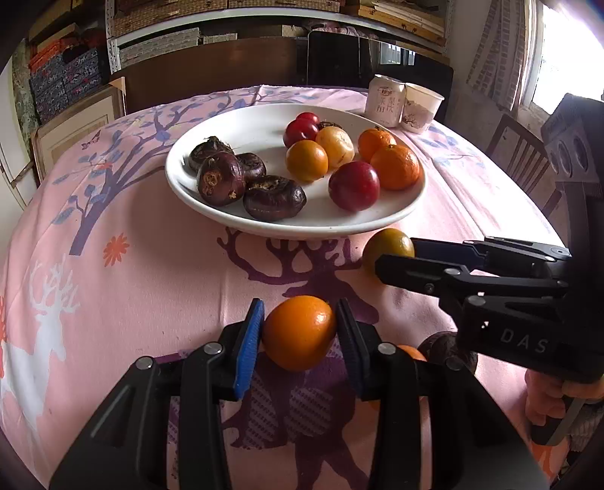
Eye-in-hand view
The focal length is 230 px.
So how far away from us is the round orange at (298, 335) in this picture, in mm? Approximately 98 millimeters.
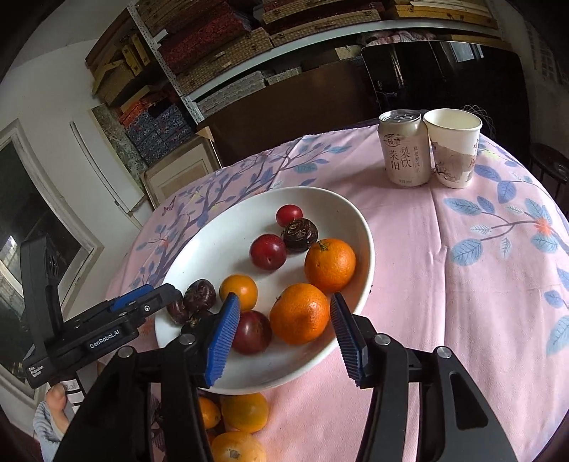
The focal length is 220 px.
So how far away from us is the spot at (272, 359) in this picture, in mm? Approximately 164 millimeters.
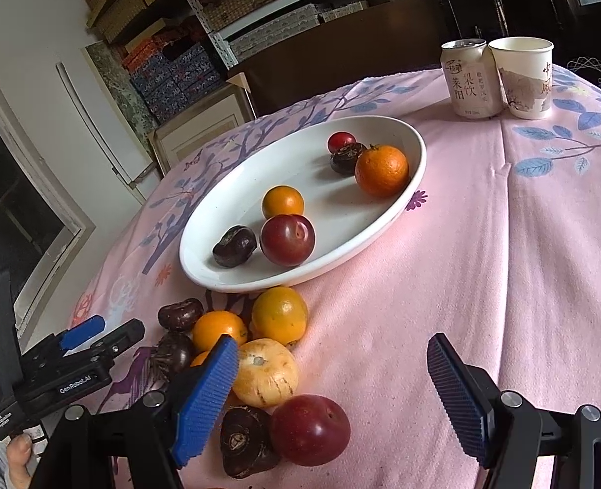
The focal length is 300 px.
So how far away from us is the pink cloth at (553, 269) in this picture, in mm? Approximately 133 millimeters.
